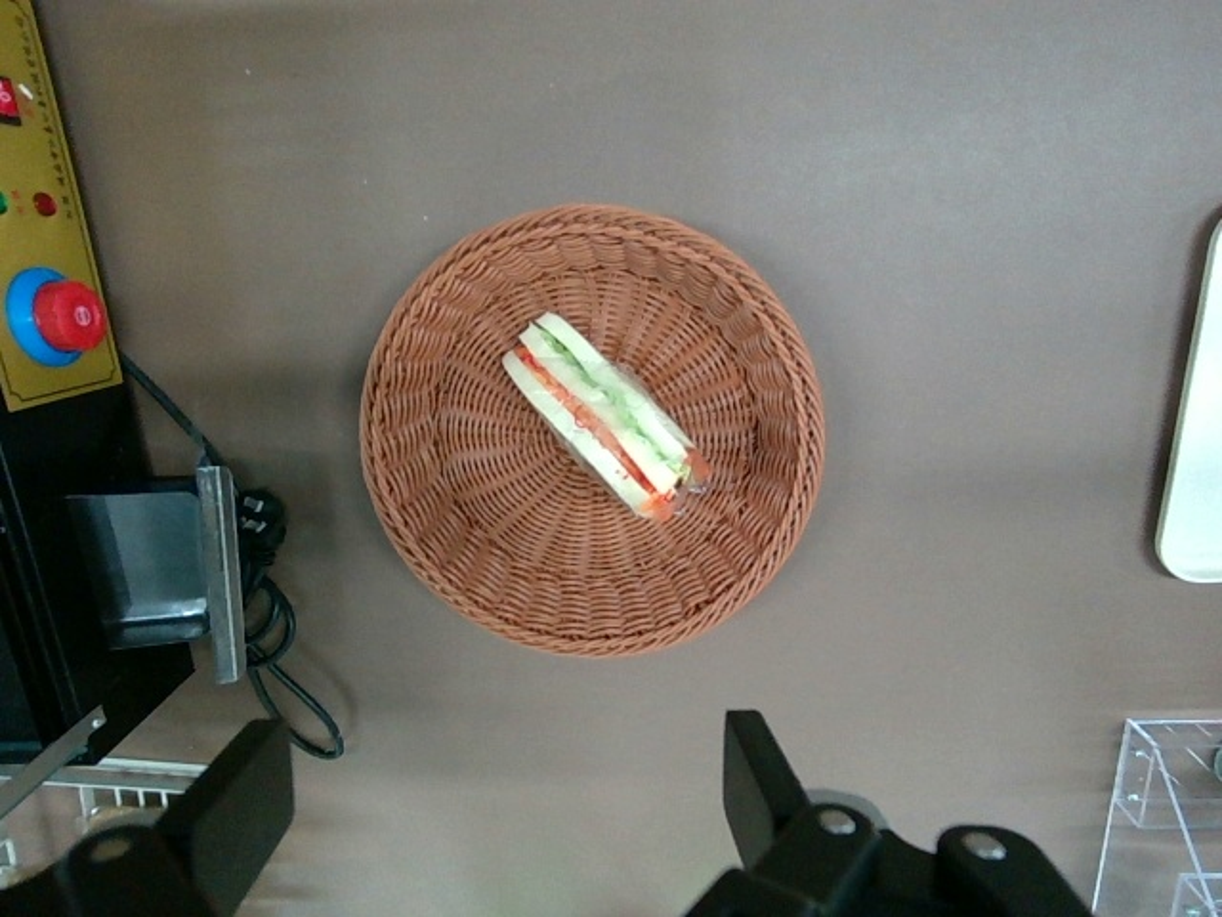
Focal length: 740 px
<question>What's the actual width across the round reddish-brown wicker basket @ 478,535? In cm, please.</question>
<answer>29.2 centimetres</answer>
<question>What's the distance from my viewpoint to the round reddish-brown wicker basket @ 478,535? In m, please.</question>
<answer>0.532 metres</answer>
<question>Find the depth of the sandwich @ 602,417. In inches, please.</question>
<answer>16.6 inches</answer>
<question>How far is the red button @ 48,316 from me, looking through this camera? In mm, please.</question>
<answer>433 millimetres</answer>
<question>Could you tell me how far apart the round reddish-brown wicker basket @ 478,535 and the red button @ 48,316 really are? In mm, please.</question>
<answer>290 millimetres</answer>
